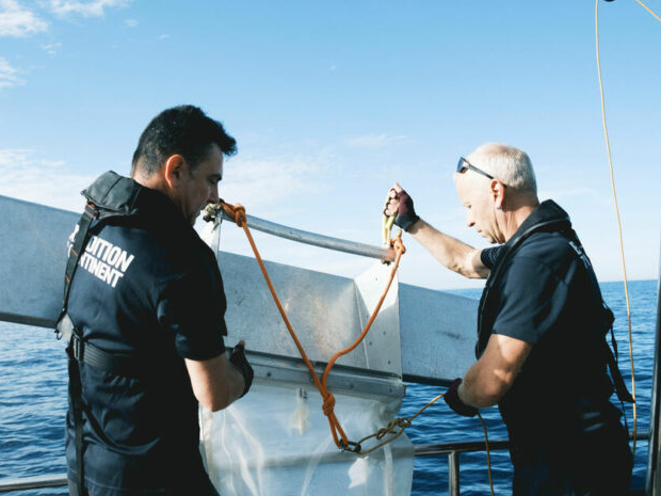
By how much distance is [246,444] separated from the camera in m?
2.34

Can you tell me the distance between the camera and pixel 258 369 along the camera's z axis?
2306 millimetres

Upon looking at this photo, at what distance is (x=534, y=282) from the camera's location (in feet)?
6.65

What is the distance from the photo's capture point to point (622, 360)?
18.8m

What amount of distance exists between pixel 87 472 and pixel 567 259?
1945 mm

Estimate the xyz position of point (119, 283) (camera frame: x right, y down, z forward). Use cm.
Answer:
(-68, 11, 163)

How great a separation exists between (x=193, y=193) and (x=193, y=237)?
25 centimetres

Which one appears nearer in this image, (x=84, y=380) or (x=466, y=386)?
(x=84, y=380)

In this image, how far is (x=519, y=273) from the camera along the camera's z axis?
2067 millimetres

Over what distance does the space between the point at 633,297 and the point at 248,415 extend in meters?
91.1

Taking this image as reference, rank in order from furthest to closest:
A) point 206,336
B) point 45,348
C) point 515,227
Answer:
point 45,348 → point 515,227 → point 206,336

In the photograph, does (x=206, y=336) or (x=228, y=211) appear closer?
(x=206, y=336)

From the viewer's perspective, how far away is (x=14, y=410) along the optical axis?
50.5ft

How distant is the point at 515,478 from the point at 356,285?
121cm

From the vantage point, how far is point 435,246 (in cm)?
331

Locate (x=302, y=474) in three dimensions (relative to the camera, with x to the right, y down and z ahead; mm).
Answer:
(-135, 1054, 2409)

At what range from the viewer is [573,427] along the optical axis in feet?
6.73

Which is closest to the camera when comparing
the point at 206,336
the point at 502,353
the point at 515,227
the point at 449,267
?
the point at 206,336

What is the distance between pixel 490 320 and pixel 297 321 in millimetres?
948

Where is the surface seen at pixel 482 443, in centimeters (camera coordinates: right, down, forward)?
(89, 115, 313)

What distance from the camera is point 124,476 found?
170 centimetres

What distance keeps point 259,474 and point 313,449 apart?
28cm

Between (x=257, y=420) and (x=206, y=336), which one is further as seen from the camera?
(x=257, y=420)
